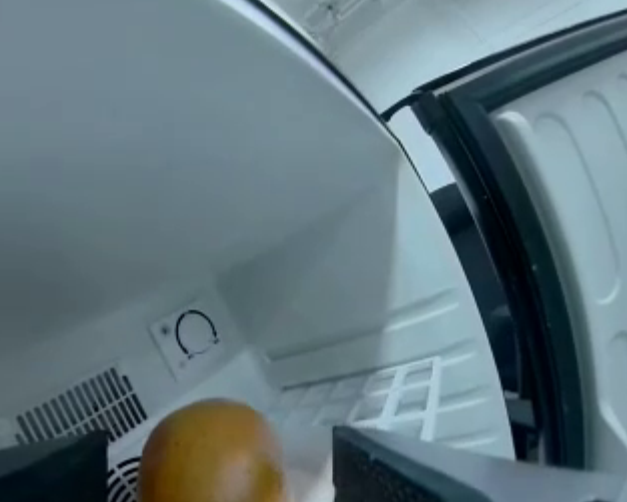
1. How far does the camera sit from point column 459, row 91? Give it in centimeters. Roughly is fine. Leave out the unit.
20
2. How far is point column 427, row 197 from me, looking through this camera? Give it in centimeters. Roughly is fine. Leave out the unit.
22
3. Point column 305, row 271 is how far from the camera? Give it in centimeters. Roughly is fine. Leave out the unit.
26
4. Is it point column 379, row 155 or point column 349, row 397 that's farther from the camera?
point column 349, row 397
5. Kindly provide the distance between point column 5, row 411 and point column 379, row 155. Give it in centimeters. Roughly is fine. Leave out the unit.
29
